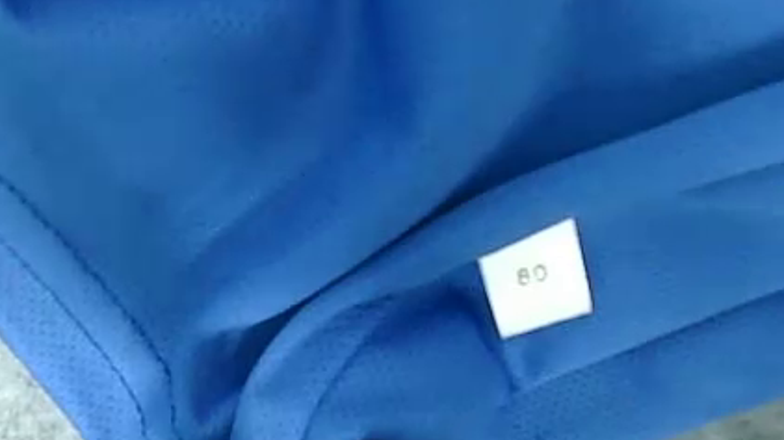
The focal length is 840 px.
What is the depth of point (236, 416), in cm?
13.1
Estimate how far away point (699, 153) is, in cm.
11.9
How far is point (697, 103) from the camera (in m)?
0.119
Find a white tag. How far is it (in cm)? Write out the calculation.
Location: (532, 279)
Edge pixels: (487, 294), (583, 264)
Size in pixels = √((583 - 487)² + (294 - 264)²) = 101 px
Real size ≈ 1.5 cm
Depth = focal length · real size / size in pixels = 840 · 1.5 / 101 = 12.5 cm
